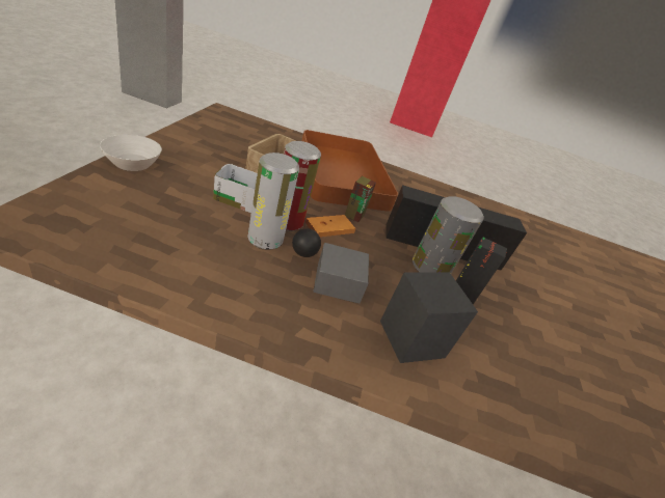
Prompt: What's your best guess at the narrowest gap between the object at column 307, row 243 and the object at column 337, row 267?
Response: Roughly 0.6 cm

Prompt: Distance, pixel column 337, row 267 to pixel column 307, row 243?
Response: Roughly 6.4 cm

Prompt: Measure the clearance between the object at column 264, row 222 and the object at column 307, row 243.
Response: Roughly 1.4 cm

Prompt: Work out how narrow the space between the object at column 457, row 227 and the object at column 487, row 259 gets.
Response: Roughly 3.3 cm

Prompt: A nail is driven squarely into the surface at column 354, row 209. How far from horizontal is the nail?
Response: Roughly 0°

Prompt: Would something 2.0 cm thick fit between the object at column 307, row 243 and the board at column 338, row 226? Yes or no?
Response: Yes

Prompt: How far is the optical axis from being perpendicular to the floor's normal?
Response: Roughly 36°

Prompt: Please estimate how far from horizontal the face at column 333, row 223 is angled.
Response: Roughly 0°

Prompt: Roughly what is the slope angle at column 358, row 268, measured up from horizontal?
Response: Roughly 0°

